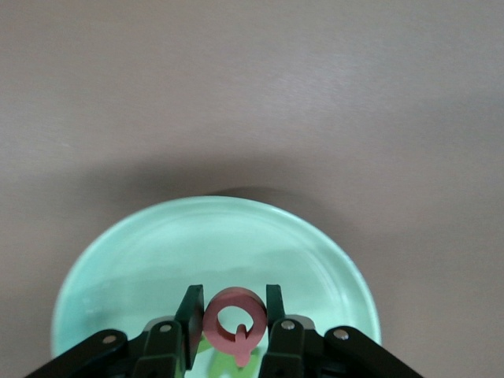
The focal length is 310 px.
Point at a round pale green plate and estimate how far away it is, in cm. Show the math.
Pixel: (219, 243)
Endpoints: (66, 278), (355, 266)
Apparent size = √((355 − 66)² + (278 − 266)²) = 289 px
True size ≈ 16.7 cm
Distance = focal length × true size ÷ apparent size = 310 × 16.7 ÷ 289 = 17.9 cm
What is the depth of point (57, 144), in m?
0.189
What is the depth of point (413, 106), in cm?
18.4
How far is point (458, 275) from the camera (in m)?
0.203
